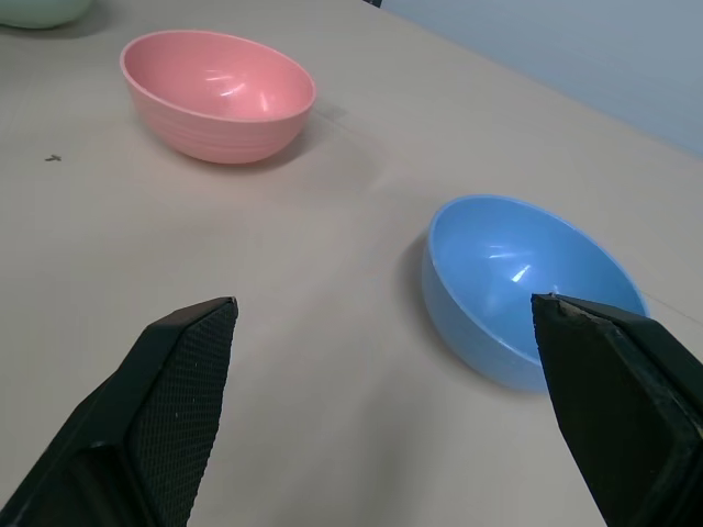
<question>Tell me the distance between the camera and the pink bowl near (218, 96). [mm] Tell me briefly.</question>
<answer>Looks like 346mm.</answer>
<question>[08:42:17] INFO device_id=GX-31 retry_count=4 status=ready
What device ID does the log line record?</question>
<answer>The log line records the device ID GX-31.</answer>
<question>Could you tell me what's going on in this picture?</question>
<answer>A pink bowl and a blue bowl sit on a pale surface, with part of a light green object in the top corner and two dark gripper fingers in the foreground.</answer>
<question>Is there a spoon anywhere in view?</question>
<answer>No, there is no spoon in view.</answer>
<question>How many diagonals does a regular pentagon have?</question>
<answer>A regular pentagon has five diagonals.</answer>
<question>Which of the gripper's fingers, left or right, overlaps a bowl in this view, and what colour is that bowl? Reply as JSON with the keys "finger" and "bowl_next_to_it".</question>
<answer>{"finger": "right", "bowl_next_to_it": "blue"}</answer>
